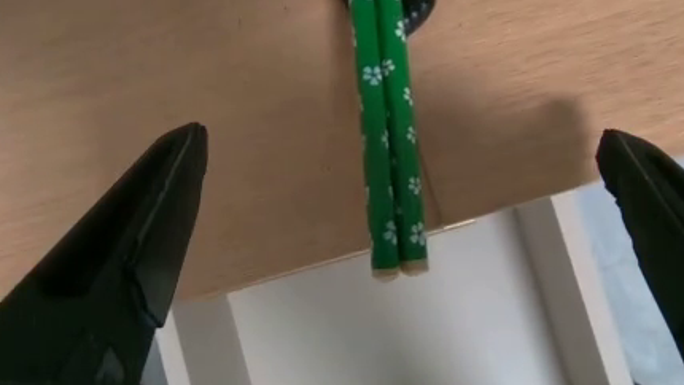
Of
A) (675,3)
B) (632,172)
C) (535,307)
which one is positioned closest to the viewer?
(632,172)

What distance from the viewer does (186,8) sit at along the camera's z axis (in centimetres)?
15.7

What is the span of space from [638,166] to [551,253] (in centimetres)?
36.9

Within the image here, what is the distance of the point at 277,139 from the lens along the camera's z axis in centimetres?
15.5

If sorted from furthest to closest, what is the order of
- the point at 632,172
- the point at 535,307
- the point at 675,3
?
the point at 535,307 > the point at 675,3 > the point at 632,172

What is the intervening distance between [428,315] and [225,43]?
0.435 m

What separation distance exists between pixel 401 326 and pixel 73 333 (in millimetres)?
491

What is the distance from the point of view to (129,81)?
0.157 meters

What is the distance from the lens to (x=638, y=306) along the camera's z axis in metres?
0.884

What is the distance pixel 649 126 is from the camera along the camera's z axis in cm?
14.8

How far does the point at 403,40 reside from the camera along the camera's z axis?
13.1 cm

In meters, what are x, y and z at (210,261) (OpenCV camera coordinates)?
(-0.038, 0.020, 0.156)

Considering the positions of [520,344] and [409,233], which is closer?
[409,233]

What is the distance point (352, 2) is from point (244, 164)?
0.056 m

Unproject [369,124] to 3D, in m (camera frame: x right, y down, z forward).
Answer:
(0.007, -0.017, 0.127)

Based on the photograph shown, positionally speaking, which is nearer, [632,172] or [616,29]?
[632,172]

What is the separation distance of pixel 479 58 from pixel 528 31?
0.017m

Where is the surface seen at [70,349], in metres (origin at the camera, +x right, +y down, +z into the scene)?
(-0.035, 0.020, 0.071)

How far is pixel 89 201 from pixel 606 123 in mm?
154

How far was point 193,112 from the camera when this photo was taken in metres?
0.156

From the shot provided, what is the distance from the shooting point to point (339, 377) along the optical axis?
0.549 meters

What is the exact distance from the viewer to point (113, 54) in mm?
158

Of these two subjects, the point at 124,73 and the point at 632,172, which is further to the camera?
the point at 124,73
